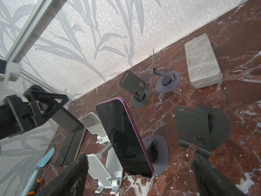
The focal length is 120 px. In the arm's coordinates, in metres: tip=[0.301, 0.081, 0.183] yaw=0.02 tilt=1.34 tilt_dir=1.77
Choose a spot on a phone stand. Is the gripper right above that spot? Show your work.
Phone stand: at (160, 149)
Going straight down, the gripper lands at: (203, 193)
Error right in the image ≈ -0.064 m
Error up in the image ≈ 0.079 m
Image right, in the arm's axes = (cos(yaw), sin(yaw)) = (cos(0.02), sin(0.02)) = (1.000, 0.020)
Image up, in the arm's axes = (-sin(yaw), cos(yaw)) = (-0.020, 1.000)
Move = error right × image right + error up × image up = -0.064 × (1.000, 0.020) + 0.079 × (-0.020, 1.000) = (-0.066, 0.078) m
Goal = tip + move = (0.301, 0.081) + (-0.066, 0.078) = (0.235, 0.159) m
Length of the move = √((-0.066)² + 0.078²) = 0.102 m
Lined up (within 0.02 m)? 0.102 ≥ 0.02, so no
